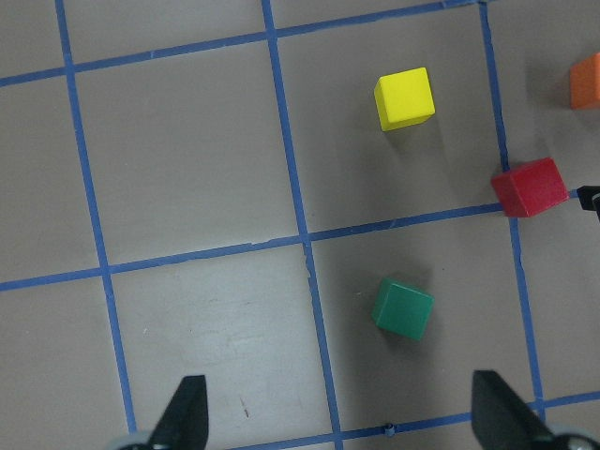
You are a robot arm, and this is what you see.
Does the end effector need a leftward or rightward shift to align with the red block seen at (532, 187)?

right

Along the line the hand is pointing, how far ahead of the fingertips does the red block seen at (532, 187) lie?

302 millimetres

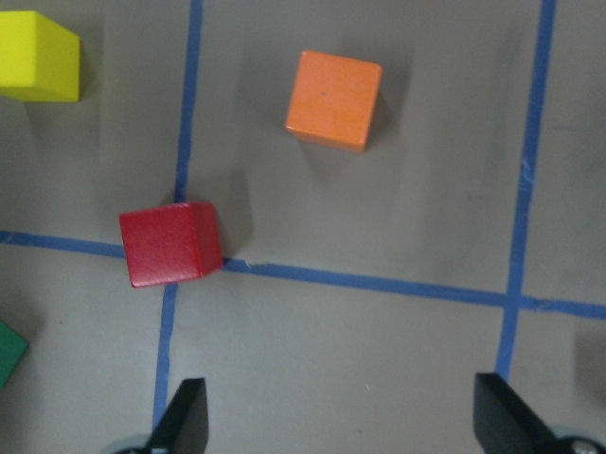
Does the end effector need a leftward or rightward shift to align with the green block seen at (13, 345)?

left

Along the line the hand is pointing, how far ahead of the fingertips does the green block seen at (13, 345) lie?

173 millimetres

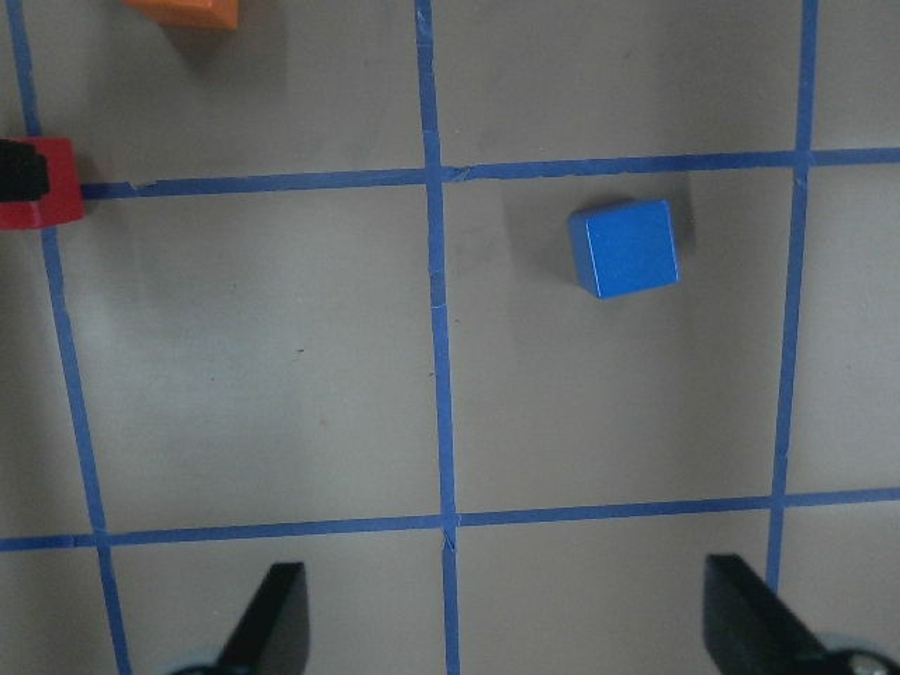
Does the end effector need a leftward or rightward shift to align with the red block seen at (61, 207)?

left

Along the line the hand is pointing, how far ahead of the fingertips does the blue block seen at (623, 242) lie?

230 millimetres

